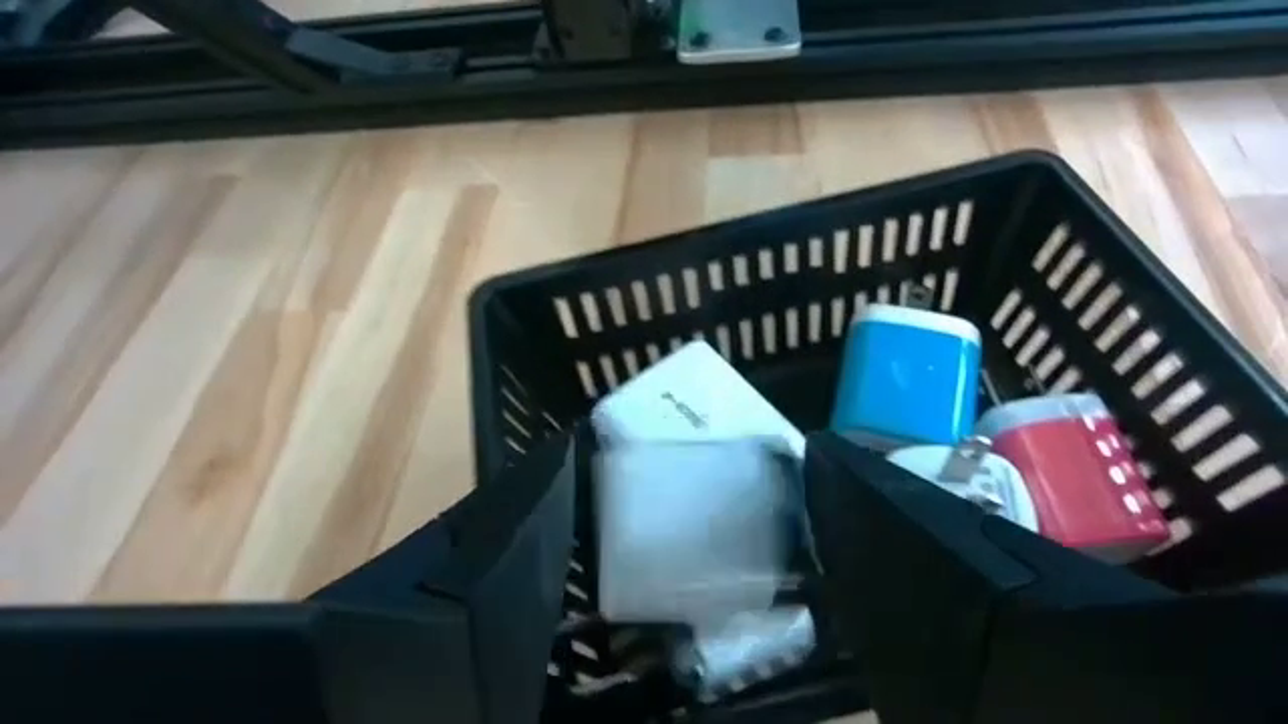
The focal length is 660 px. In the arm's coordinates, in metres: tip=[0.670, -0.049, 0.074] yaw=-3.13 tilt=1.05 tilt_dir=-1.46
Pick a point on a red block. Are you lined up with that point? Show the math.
Red block: at (1057, 467)
Going straight down, the gripper lands at: (714, 521)
Offset right in the image ~ 0.071 m
Offset up in the image ~ 0.012 m
Image right, in the arm's axes = (cos(yaw), sin(yaw)) = (cos(-3.13), sin(-3.13)) = (-1.000, -0.012)
Image up, in the arm's axes = (-sin(yaw), cos(yaw)) = (0.012, -1.000)
Move = offset right * image right + offset up * image up = 0.071 * (-1.000, -0.012) + 0.012 * (0.012, -1.000) = (-0.071, -0.013) m
Goal = tip + move = (0.670, -0.049) + (-0.071, -0.013) = (0.599, -0.062) m
Length of the move = sqrt((-0.071)**2 + (-0.013)**2) = 0.072 m
Lined up (within 0.02 m)? 0.072 >= 0.02, so no
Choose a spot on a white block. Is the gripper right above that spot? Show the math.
White block: at (693, 511)
Going straight down, the gripper lands at: (714, 521)
Offset right in the image ~ -0.004 m
Offset up in the image ~ 0.003 m
Image right, in the arm's axes = (cos(yaw), sin(yaw)) = (cos(-3.13), sin(-3.13)) = (-1.000, -0.012)
Image up, in the arm's axes = (-sin(yaw), cos(yaw)) = (0.012, -1.000)
Move = offset right * image right + offset up * image up = -0.004 * (-1.000, -0.012) + 0.003 * (0.012, -1.000) = (0.004, -0.003) m
Goal = tip + move = (0.670, -0.049) + (0.004, -0.003) = (0.674, -0.052) m
Length of the move = sqrt(0.004**2 + (-0.003)**2) = 0.005 m
Lined up (within 0.02 m)? 0.005 < 0.02, so yes
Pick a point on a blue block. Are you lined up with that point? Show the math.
Blue block: at (904, 377)
Going straight down, the gripper lands at: (714, 521)
Offset right in the image ~ 0.046 m
Offset up in the image ~ 0.037 m
Image right, in the arm's axes = (cos(yaw), sin(yaw)) = (cos(-3.13), sin(-3.13)) = (-1.000, -0.012)
Image up, in the arm's axes = (-sin(yaw), cos(yaw)) = (0.012, -1.000)
Move = offset right * image right + offset up * image up = 0.046 * (-1.000, -0.012) + 0.037 * (0.012, -1.000) = (-0.046, -0.038) m
Goal = tip + move = (0.670, -0.049) + (-0.046, -0.038) = (0.624, -0.087) m
Length of the move = sqrt((-0.046)**2 + (-0.038)**2) = 0.060 m
Lined up (within 0.02 m)? 0.060 >= 0.02, so no
